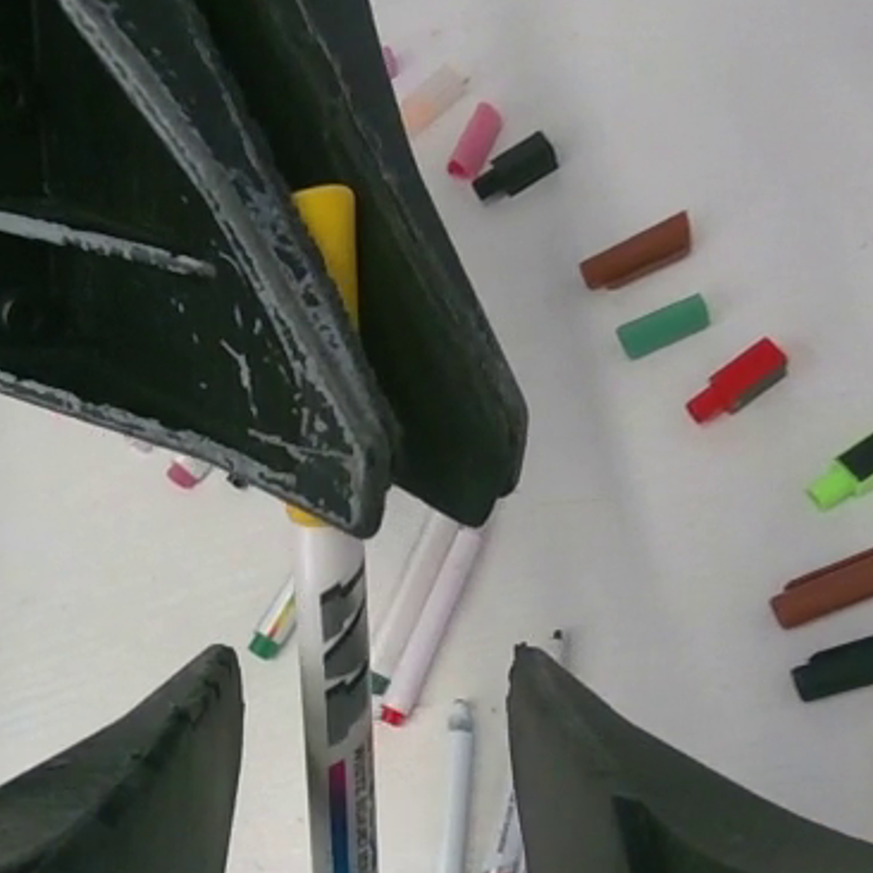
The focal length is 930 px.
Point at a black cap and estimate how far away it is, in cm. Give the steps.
Pixel: (521, 163)
Endpoints: (478, 192), (551, 147)
Apparent size = sqrt((551 - 478)**2 + (192 - 147)**2) = 86 px
Actual size ~ 3.2 cm
Depth = focal length * actual size / apparent size = 930 * 3.2 / 86 = 34.6 cm
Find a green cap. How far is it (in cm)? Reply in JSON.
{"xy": [840, 485], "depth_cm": 28.7}
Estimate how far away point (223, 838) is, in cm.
12.9
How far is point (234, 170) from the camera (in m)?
0.10
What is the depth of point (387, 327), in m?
0.12
